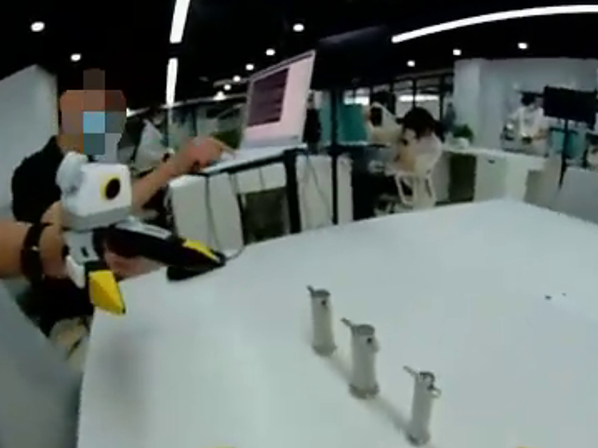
- What's the depth to point (x=527, y=47)? A rough figure will do.
- About 432 cm.
- Can you tell how far point (x=547, y=124) is from the camera? A rough figure will do.
- About 361 cm.
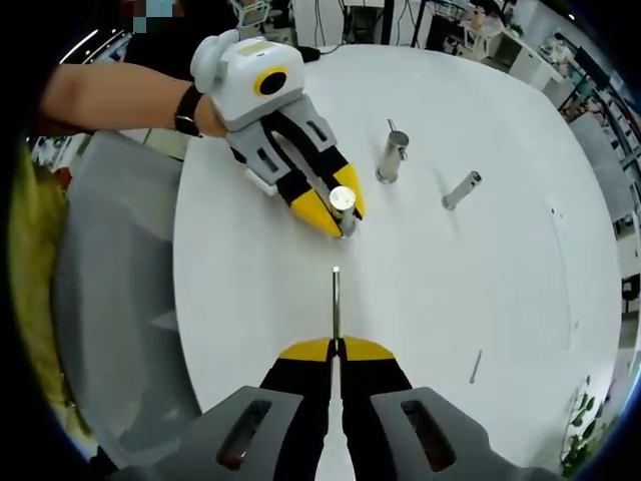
- What's the depth to point (x=319, y=137)? A rough figure will do.
- About 17 cm.
- Can you tell how far point (x=470, y=194) is from the camera? A rough figure will do.
- About 22 cm.
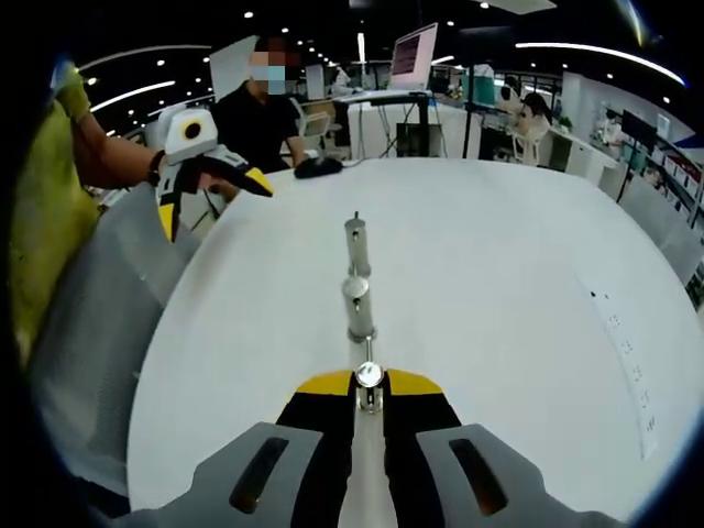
- What's the depth to point (x=502, y=211)? A rough figure will do.
- About 34 cm.
- Can you tell how far point (x=535, y=119) is from the camera? A rough figure will do.
- About 129 cm.
